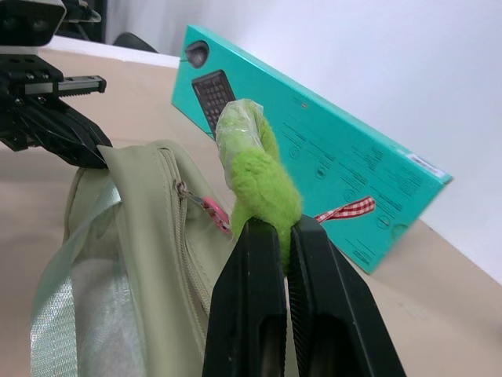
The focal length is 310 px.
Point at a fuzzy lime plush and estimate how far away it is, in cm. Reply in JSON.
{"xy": [267, 194], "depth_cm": 8.0}
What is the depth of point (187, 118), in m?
0.606
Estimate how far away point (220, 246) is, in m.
0.157
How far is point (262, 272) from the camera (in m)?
0.065
